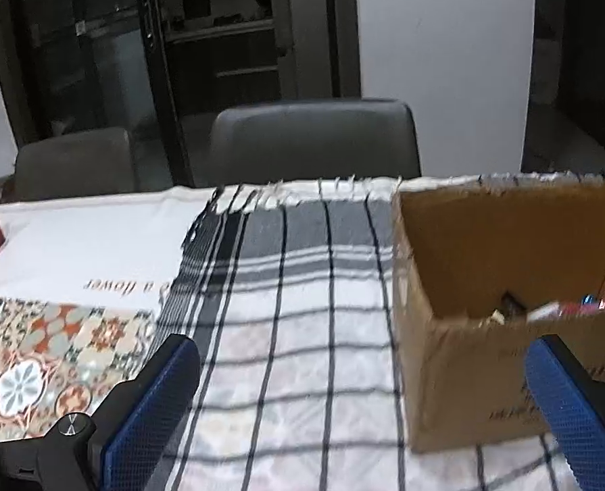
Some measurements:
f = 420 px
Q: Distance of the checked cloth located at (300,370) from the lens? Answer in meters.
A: 0.37
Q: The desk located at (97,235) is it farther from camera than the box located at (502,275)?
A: Yes
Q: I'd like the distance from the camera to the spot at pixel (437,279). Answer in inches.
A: 14
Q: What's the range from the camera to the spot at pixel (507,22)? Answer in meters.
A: 1.09
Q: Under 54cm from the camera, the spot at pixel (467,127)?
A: No
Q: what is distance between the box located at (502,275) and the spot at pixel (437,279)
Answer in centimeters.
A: 6
